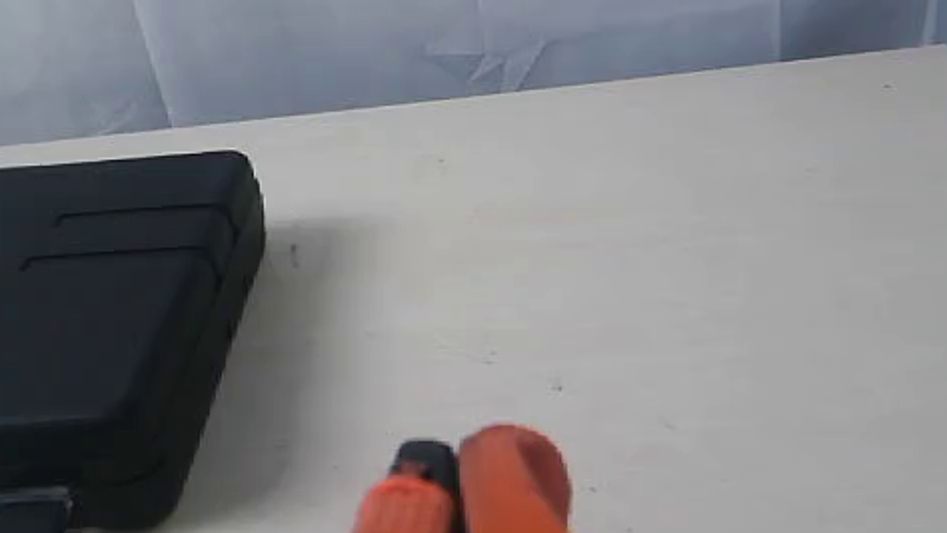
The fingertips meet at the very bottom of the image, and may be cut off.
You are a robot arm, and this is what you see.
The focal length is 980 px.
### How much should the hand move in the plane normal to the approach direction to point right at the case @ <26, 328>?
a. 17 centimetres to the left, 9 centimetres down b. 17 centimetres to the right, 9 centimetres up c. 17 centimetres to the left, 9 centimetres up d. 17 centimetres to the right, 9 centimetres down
a.

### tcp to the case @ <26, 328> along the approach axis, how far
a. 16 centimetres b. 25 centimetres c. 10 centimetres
b.

